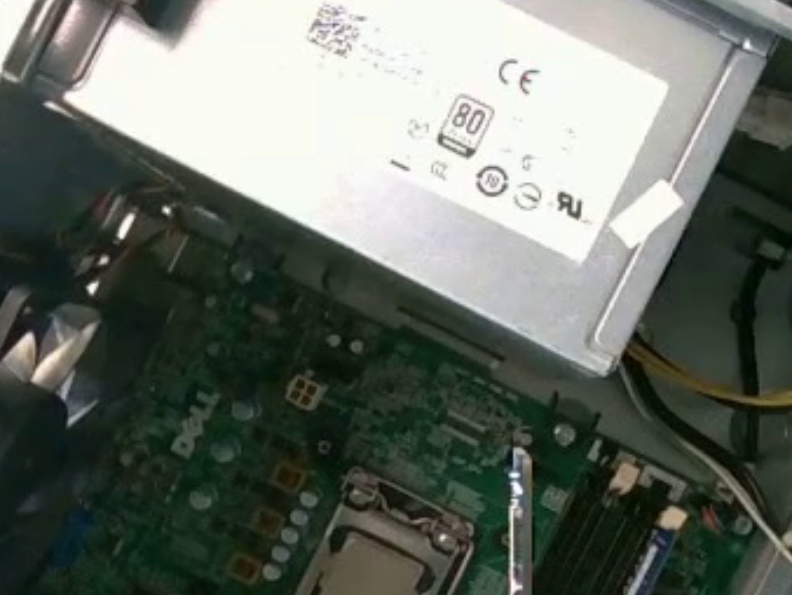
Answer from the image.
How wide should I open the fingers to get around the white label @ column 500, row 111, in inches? 1.7 inches
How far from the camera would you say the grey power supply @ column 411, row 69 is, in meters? 0.197 meters
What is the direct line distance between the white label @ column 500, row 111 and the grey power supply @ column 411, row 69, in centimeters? 2.1 centimeters
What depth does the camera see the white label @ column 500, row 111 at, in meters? 0.197 meters
